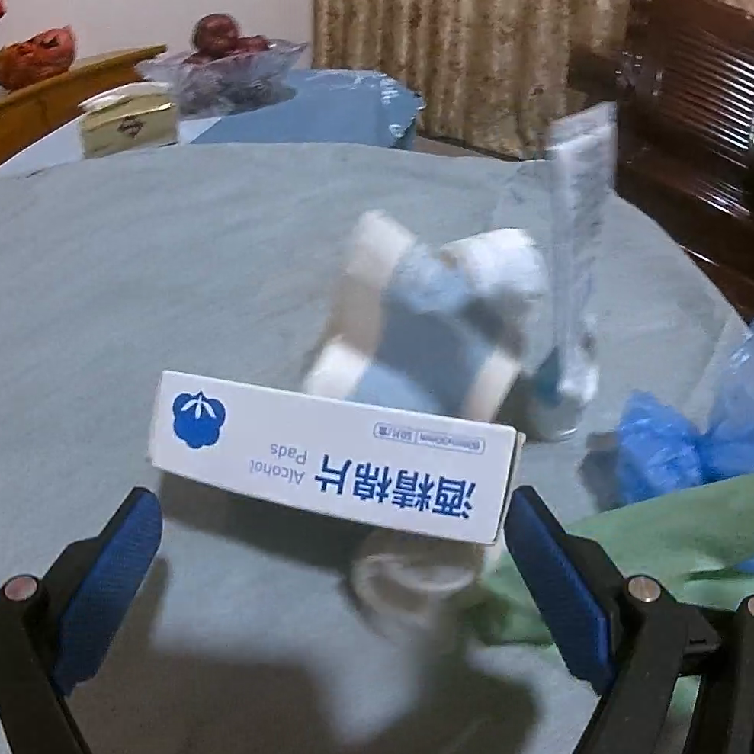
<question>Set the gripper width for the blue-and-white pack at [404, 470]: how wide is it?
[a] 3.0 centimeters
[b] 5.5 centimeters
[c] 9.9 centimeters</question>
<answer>a</answer>
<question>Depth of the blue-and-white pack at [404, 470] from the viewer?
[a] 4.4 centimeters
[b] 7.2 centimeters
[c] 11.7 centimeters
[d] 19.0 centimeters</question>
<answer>c</answer>
